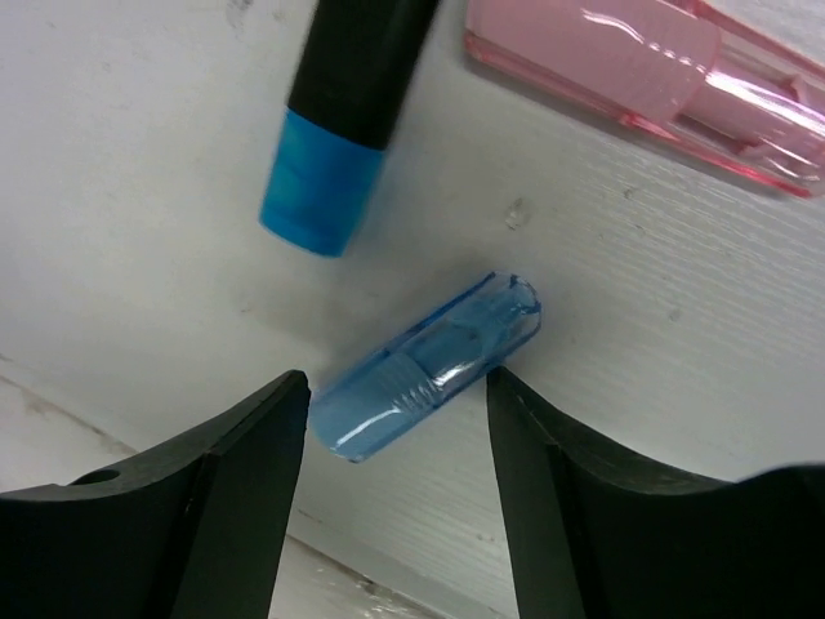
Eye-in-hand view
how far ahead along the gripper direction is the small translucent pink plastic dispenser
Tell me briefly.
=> Approximately 1.9 cm.
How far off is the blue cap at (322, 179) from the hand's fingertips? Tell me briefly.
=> I estimate 6.0 cm.
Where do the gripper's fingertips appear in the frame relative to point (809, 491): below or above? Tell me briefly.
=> The gripper's fingertips appear above point (809, 491) in the frame.
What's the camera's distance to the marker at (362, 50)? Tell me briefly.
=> About 11.3 cm.
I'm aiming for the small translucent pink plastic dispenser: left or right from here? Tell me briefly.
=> I'm going with right.
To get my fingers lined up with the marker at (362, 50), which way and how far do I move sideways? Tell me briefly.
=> Roughly 0.6 cm to the left for the marker at (362, 50).
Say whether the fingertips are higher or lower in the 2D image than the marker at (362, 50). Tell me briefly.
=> In the 2D image, the fingertips appear lower than the marker at (362, 50).
